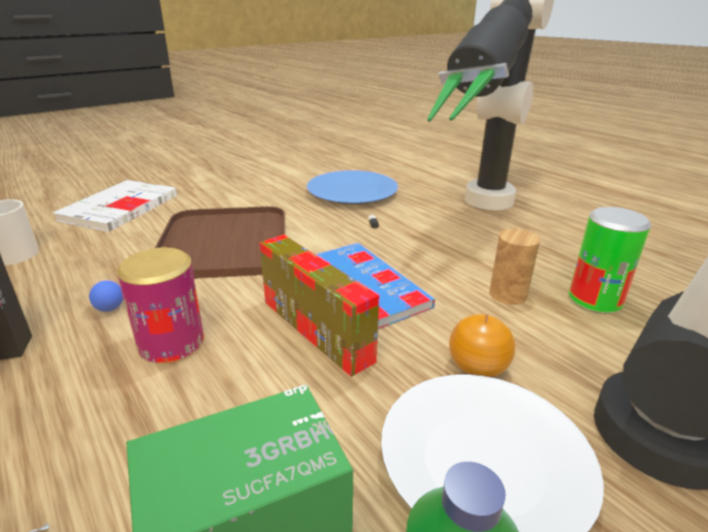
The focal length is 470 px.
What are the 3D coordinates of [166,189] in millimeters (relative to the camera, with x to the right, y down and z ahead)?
(-375, -153, 936)

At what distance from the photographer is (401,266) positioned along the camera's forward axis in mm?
714

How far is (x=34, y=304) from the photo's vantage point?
61.4cm

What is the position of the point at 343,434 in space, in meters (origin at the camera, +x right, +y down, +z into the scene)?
(-0.010, 0.155, 0.442)

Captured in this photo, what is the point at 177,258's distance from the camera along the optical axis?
19.68 inches

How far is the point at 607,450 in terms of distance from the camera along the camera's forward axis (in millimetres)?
433

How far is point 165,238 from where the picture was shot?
77.7cm

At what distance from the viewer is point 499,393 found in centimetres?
46.9

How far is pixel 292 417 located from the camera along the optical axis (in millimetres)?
255

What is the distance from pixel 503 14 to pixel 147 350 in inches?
24.69

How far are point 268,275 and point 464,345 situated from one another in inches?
9.84

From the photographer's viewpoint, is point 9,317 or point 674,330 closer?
point 674,330

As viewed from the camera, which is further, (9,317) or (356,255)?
(356,255)

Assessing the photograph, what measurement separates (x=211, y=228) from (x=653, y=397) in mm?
666

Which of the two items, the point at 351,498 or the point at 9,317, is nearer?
the point at 351,498

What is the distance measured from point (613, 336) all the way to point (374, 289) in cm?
29.1

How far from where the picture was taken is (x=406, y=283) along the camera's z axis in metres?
0.644
